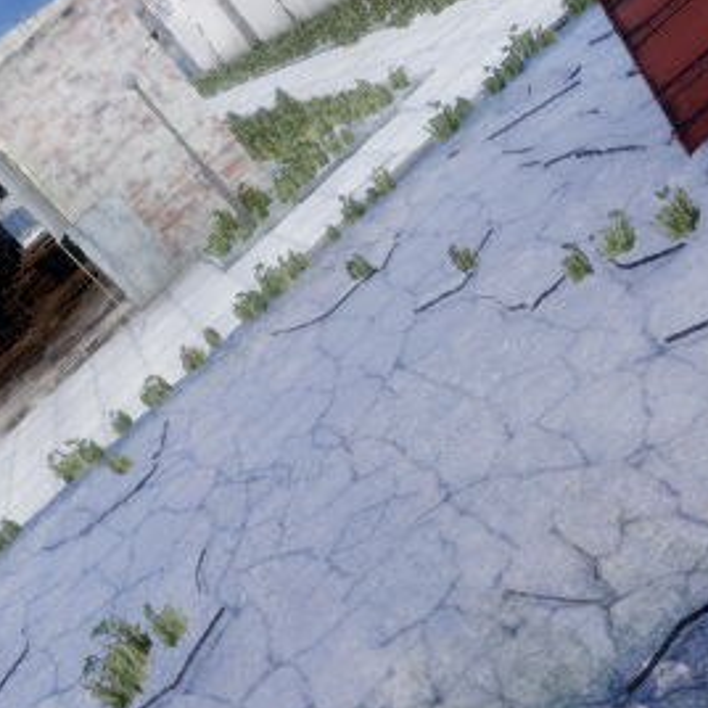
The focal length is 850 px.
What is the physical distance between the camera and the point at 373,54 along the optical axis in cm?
2124

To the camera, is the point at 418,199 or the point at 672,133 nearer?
the point at 672,133

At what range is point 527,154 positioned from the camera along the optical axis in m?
9.46

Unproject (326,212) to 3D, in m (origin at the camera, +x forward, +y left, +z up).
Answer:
(13.08, 0.49, 2.14)

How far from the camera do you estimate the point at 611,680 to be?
3.87 metres

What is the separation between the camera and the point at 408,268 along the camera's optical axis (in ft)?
30.2

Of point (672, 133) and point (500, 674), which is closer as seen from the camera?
point (500, 674)

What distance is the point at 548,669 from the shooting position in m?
4.12

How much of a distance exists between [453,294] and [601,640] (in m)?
4.36

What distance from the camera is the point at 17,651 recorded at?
808 cm

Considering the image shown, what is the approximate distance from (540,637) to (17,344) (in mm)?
23154

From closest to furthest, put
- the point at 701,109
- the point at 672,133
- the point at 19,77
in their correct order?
the point at 701,109 < the point at 672,133 < the point at 19,77

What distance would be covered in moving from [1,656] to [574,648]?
646 centimetres

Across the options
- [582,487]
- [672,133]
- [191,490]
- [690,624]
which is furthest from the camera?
[191,490]

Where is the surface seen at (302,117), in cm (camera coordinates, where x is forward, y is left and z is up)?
(2024, 132, 555)

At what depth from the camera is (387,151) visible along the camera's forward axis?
1341 cm

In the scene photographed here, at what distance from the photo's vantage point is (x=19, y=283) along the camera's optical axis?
132 feet

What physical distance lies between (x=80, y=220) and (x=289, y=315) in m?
6.42

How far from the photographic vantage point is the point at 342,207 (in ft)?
41.7

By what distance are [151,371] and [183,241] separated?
495 cm

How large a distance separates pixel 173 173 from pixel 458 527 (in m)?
13.0

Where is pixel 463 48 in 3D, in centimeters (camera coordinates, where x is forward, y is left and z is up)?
(1524, -181, 527)

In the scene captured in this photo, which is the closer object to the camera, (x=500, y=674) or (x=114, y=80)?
(x=500, y=674)
